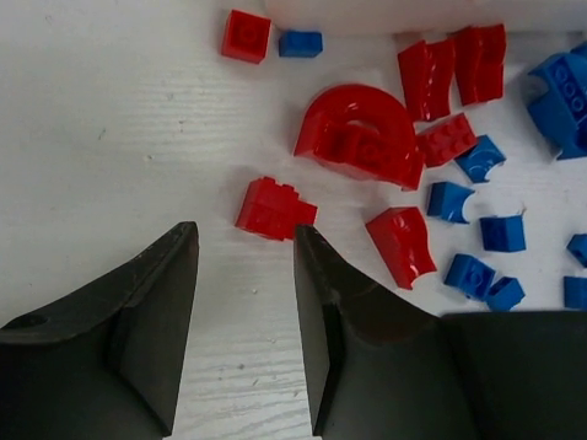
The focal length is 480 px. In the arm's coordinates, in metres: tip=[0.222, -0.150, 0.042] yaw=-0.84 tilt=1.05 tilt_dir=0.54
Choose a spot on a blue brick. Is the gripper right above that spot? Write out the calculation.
Blue brick: pixel (582, 247)
Where the gripper would land: (226, 236)
Gap right in the picture ≈ 0.175 m
Gap up in the picture ≈ -0.008 m
Picture right, in the arm's axes = (cos(yaw), sin(yaw)) = (cos(-0.84), sin(-0.84)) = (0.667, -0.745)
Picture up, in the arm's axes = (-sin(yaw), cos(yaw)) = (0.745, 0.667)
Move = gap right × picture right + gap up × picture up = 0.175 × (0.667, -0.745) + (-0.008) × (0.745, 0.667) = (0.111, -0.136) m
New position = tip + move = (0.222, -0.150) + (0.111, -0.136) = (0.333, -0.286) m
Distance to move = √(0.111² + (-0.136)²) = 0.176 m
Lined up (within 0.02 m)? 0.176 ≥ 0.02, so no
